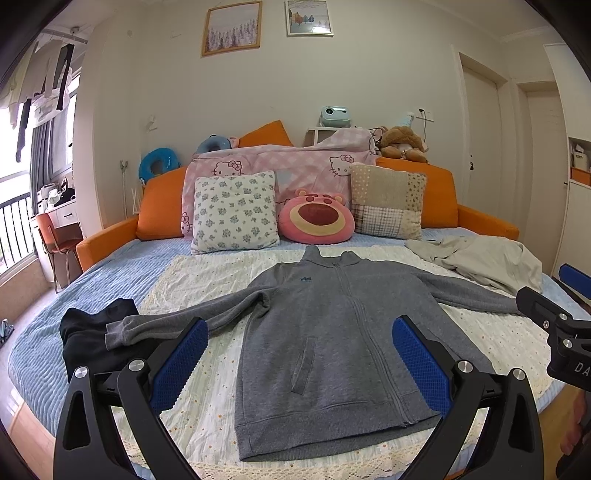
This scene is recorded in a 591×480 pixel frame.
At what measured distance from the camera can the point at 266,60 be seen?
112.2 cm

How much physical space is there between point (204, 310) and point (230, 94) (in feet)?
4.668

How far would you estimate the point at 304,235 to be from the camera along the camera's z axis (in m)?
0.988

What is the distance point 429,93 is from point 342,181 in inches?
44.59

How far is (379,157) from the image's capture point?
1216 mm

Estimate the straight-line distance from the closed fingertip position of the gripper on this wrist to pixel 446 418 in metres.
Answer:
0.099

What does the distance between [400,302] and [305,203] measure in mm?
659

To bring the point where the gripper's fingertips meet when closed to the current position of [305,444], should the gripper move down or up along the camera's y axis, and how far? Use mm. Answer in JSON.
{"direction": "down", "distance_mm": 220}

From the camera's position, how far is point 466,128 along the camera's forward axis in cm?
125.1

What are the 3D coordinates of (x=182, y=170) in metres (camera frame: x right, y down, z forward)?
(-0.678, -0.495, 1.138)

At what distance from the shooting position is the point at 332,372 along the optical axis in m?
0.336

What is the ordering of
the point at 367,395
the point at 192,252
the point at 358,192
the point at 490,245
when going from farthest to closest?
1. the point at 358,192
2. the point at 192,252
3. the point at 490,245
4. the point at 367,395

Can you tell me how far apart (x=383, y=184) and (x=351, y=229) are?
27.9 cm

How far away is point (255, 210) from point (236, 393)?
79.5 centimetres

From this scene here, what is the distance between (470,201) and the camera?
1.509 m

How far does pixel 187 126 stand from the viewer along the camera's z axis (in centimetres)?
125.3

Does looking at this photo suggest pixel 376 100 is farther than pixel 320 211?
Yes

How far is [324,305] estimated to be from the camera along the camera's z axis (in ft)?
1.680

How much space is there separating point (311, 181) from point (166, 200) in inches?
31.75

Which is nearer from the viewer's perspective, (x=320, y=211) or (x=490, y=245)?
(x=490, y=245)

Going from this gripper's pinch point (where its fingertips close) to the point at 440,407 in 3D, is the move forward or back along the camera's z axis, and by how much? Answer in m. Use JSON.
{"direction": "back", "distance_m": 0.074}

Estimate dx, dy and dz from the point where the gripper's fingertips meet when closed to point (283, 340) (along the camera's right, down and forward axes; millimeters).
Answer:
(-29, 128, 282)

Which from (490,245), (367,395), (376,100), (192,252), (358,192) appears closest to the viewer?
(367,395)

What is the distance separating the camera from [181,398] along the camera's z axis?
0.301 meters

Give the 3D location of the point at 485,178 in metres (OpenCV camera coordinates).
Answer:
(1.706, -0.696, 1.457)

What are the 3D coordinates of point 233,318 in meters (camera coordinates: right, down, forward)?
(-0.146, 0.144, 0.485)

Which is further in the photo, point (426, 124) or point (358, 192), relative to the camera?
point (426, 124)
